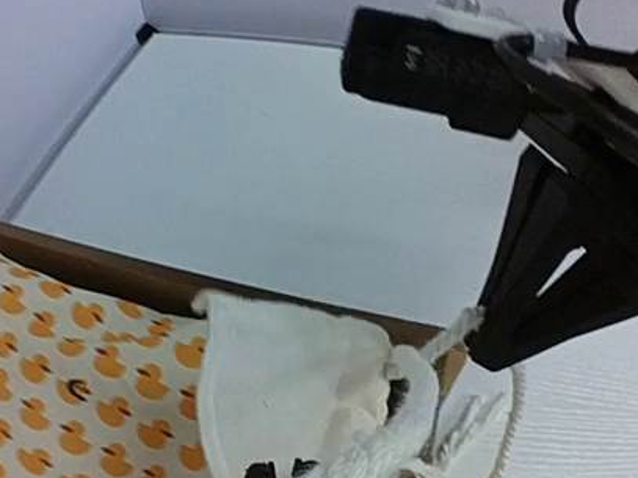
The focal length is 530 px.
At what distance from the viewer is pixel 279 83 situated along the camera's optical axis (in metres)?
0.569

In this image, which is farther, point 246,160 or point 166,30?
point 166,30

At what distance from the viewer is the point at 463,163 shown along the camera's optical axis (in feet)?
1.606

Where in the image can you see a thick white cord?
(373, 461)

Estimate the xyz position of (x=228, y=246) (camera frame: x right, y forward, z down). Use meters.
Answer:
(-0.074, 0.431, 0.007)

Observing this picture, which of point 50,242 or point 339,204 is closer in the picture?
point 50,242

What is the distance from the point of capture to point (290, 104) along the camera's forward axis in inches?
21.53

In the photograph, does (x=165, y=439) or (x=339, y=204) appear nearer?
(x=165, y=439)

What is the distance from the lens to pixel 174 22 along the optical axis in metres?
0.667

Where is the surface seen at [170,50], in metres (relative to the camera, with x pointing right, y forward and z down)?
(-0.185, 0.621, -0.235)

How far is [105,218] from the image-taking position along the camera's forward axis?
1.483ft

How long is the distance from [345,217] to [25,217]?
30.0 centimetres

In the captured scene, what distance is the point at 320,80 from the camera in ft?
1.880

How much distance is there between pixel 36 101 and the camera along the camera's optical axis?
488 millimetres

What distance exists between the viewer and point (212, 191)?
47.1 cm

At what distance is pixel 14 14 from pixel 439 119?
0.437 m

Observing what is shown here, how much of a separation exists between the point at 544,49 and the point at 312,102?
0.437 metres
